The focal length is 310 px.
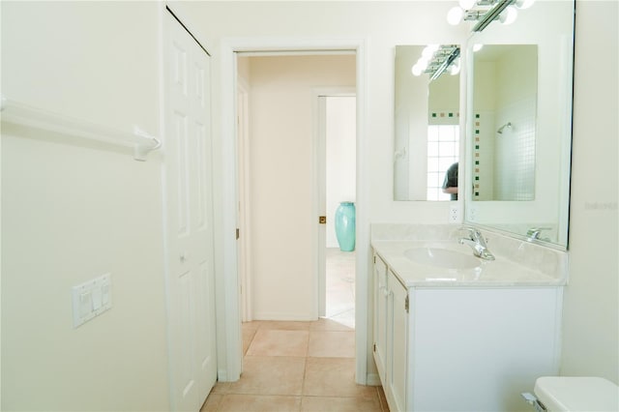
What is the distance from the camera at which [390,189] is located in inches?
77.5

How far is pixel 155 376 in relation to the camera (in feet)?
4.24

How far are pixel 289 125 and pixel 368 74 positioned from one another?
3.55 feet

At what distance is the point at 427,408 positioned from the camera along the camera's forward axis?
3.89ft

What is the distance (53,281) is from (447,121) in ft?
6.79

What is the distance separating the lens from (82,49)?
0.89 m

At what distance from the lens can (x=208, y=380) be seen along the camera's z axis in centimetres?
189

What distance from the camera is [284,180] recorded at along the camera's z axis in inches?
114

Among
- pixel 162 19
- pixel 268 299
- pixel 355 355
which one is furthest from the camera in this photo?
pixel 268 299

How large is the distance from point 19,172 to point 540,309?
1696mm

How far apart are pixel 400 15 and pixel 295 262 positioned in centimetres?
211

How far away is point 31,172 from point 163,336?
0.90m

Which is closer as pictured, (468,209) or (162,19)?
(162,19)

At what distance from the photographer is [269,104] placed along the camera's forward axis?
2850mm

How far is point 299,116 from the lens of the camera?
2.83 metres

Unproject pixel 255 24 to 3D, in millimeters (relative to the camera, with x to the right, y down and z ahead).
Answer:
(-333, -1126, 1922)

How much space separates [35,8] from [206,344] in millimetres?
1729

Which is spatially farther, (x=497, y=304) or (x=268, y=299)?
(x=268, y=299)

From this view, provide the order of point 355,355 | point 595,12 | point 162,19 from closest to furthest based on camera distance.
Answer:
point 595,12, point 162,19, point 355,355

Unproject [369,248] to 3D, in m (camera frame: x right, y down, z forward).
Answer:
(0.38, 0.27, 1.97)

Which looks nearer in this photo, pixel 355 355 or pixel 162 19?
pixel 162 19

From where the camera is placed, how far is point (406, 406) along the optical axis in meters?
1.20

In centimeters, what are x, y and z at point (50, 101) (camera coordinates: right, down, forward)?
(-65, -27, 78)
